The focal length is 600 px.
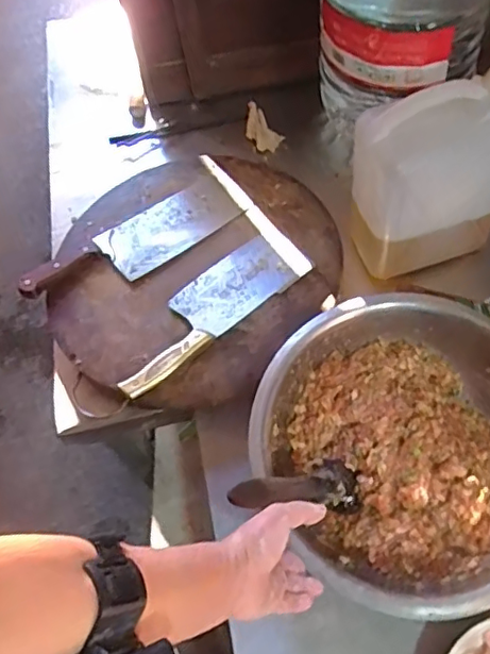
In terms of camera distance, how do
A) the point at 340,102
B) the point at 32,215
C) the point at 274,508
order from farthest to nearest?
the point at 32,215
the point at 340,102
the point at 274,508

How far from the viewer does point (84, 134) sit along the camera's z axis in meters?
1.07

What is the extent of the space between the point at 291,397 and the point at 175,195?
0.35 meters

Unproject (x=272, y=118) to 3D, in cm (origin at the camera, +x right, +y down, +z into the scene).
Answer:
(5.1, -38.0, 106.5)

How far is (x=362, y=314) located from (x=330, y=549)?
0.887ft

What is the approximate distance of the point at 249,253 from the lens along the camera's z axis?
831 mm

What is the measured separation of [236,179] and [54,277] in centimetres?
30.3

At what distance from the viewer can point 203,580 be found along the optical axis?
0.45m

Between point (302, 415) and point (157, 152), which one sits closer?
point (302, 415)

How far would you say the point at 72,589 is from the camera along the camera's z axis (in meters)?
0.35

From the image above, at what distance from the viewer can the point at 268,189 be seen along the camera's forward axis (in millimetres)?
895

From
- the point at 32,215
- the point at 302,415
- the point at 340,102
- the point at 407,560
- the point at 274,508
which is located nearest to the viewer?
the point at 274,508

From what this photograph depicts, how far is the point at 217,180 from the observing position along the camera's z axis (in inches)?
36.37

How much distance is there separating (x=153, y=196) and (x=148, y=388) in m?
0.32

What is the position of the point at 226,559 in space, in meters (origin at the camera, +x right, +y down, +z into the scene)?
(-0.011, 0.172, 0.468)

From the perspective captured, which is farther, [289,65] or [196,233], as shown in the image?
[289,65]

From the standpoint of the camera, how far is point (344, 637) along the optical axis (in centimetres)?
66.3

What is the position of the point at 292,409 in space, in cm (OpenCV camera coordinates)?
(6.0, 9.9, 73.9)

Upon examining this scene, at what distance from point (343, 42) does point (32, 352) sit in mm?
1037

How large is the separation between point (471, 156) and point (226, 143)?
1.518 ft

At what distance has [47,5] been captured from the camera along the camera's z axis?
2164 millimetres

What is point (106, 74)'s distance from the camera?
1.16m

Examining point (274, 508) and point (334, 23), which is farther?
point (334, 23)
